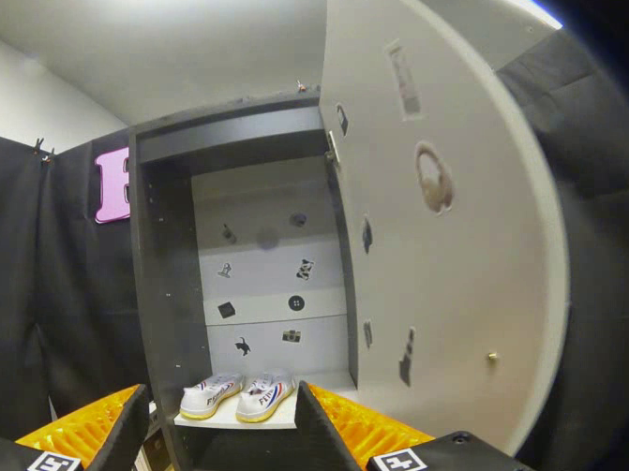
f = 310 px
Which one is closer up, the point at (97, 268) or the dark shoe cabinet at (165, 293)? The dark shoe cabinet at (165, 293)
